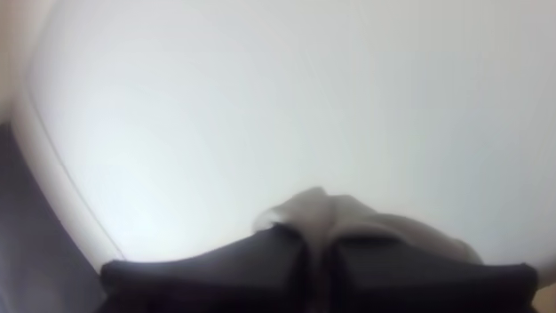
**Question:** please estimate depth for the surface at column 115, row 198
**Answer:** 98.8 cm

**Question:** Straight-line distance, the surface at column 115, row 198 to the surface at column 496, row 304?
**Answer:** 114.7 cm

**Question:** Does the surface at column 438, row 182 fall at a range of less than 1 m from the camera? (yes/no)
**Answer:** Yes

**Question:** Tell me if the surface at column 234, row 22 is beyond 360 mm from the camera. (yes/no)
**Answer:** Yes

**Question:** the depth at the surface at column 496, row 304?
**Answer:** 3.4 cm

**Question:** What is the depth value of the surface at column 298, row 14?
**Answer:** 48.3 cm

